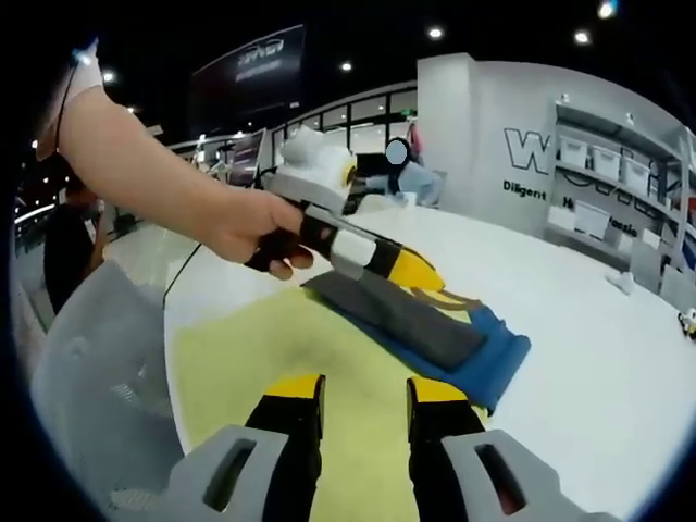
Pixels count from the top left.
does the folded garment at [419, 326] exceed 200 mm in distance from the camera yep
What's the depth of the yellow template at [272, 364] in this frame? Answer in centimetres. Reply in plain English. The yellow template at [272, 364] appears at a camera distance of 24.4 cm.
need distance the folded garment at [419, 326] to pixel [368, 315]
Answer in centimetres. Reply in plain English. The folded garment at [419, 326] and pixel [368, 315] are 7.4 cm apart.
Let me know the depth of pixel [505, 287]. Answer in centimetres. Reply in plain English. From the lens, pixel [505, 287] is about 40.9 cm away.
